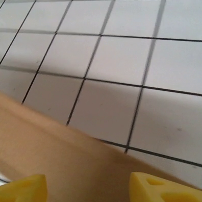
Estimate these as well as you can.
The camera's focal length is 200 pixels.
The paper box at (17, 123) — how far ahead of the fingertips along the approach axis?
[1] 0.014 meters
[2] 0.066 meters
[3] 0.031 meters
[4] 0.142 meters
[2]
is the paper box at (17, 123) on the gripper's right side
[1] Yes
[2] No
[2]
